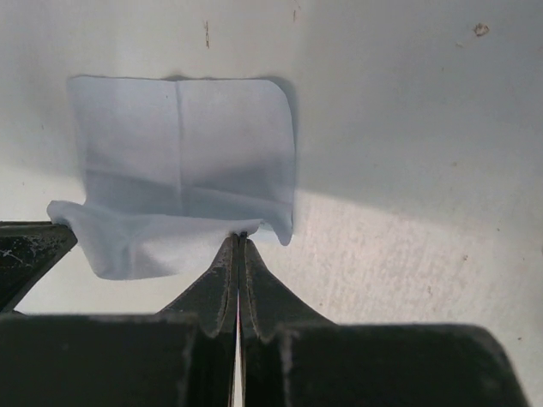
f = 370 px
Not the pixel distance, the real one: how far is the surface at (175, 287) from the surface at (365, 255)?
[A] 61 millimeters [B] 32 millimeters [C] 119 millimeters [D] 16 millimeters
C
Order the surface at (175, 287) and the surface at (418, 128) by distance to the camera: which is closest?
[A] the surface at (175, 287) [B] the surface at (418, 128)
B
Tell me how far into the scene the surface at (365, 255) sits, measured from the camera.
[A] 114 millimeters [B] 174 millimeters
B
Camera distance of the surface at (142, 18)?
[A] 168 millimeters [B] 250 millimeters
A
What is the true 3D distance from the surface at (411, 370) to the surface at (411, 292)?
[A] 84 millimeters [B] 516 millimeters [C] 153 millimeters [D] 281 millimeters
C
